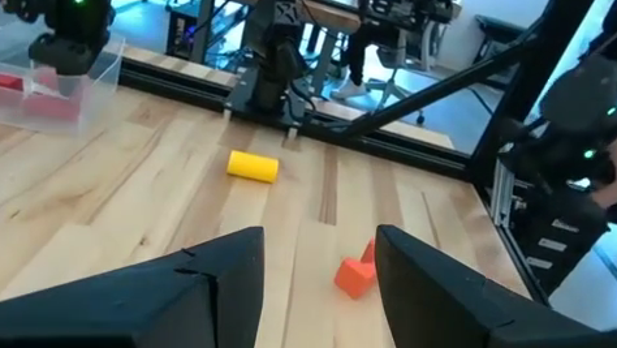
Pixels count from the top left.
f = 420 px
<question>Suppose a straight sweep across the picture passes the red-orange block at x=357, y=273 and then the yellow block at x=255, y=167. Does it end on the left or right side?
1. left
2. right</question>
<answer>1</answer>
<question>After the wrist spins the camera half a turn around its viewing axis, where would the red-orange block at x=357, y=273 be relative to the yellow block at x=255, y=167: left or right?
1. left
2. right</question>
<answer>1</answer>
